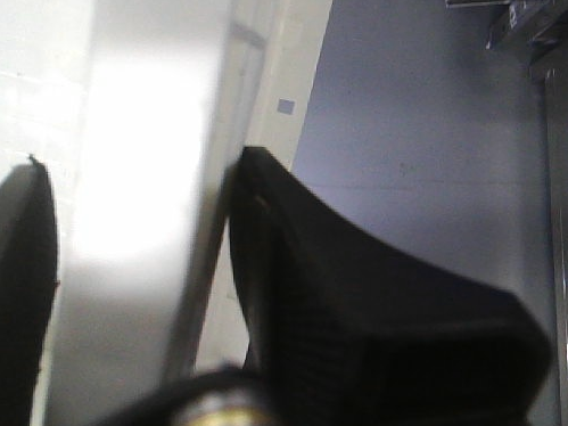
**Question:** Looking at this photo, what's the depth of the spot at [347, 296] (mm)? Just the number.
**Answer:** 67

**Question:** How much distance lies between the spot at [461, 374] and the spot at [444, 170], point to point (mm)? Just the number.
**Answer:** 945

**Question:** dist the spot at [347, 296] to the spot at [479, 408] (mm)? Just the number.
**Answer:** 19

**Question:** Length of the straight line joining the spot at [521, 164] and the spot at [451, 216] (mm)? Just the number.
**Answer:** 173

**Question:** Does the camera see the spot at [521, 164] at a greater distance than the spot at [202, 166]? Write 1 for yes and 0 for no.
**Answer:** 1

**Question:** I want the depth gap: how far behind the spot at [461, 374] is the spot at [444, 170] (mm)? Just the number.
**Answer:** 905

**Question:** How much farther off is the spot at [451, 216] than the spot at [479, 408] (mm)? Just the number.
**Answer:** 952

